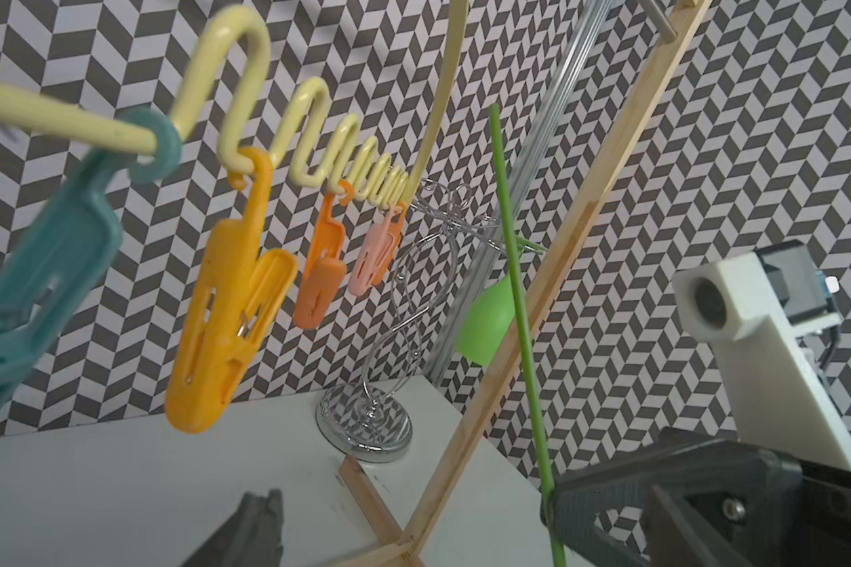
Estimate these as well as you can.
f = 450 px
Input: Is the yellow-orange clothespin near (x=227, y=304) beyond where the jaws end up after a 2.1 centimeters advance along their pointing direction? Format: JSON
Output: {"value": true}
